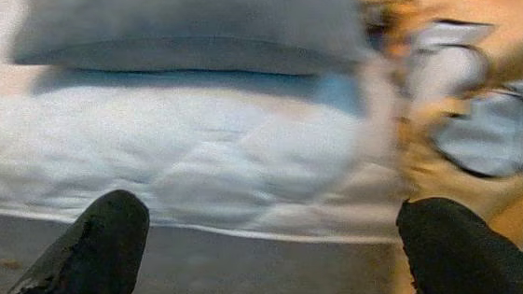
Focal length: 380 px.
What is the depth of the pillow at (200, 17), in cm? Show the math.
Physical size ~ 33.8 cm
Edges: (25, 17), (358, 17)
Apparent size = 358 - 25 = 333 px
Depth = focal length * physical size / apparent size = 380 * 33.8 / 333 = 38.6 cm
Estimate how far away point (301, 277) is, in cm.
46.1
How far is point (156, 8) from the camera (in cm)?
36.3
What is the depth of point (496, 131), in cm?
30.3
